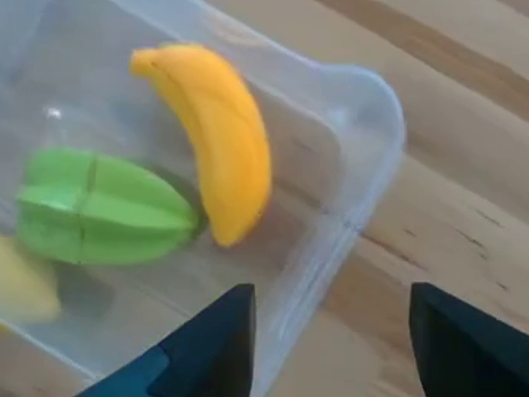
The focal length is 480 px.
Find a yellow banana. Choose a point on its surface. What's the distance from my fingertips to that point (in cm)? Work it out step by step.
Where the fingertips would meet: at (338, 302), depth ≈ 10.9 cm
Yellow banana: at (211, 130), depth ≈ 21.1 cm
Ahead = object depth − fingertip depth = 21.1 − 10.9 = 10.2 cm
Right of the fingertips ≈ -4.6 cm
Down from the fingertips ≈ -5.8 cm
Distance = √(ahead² + right² + down²) = √(10.2² + (-4.6)² + (-5.8)²) = 12.6 cm
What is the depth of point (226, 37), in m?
0.244
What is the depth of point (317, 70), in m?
0.243
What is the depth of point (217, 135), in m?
0.211
